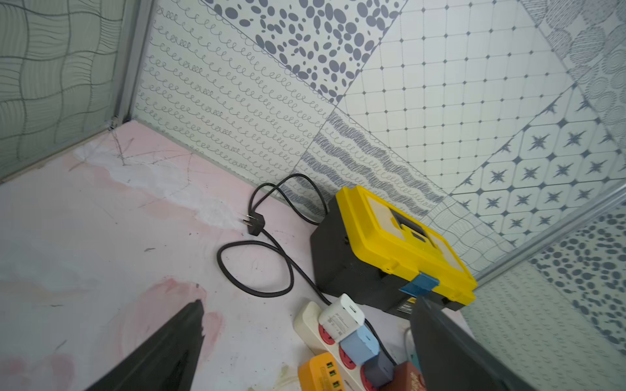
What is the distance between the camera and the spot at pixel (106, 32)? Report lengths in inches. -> Depth: 14.6 inches.
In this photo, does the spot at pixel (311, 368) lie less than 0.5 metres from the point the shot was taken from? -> yes
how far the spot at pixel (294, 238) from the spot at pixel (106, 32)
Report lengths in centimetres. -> The distance is about 49.4 centimetres.
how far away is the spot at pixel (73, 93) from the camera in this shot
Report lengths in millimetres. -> About 368 millimetres from the camera.
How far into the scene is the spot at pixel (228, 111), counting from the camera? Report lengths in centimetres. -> 50.5 centimetres, roughly.
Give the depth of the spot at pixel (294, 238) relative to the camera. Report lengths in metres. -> Close to 0.515 metres.
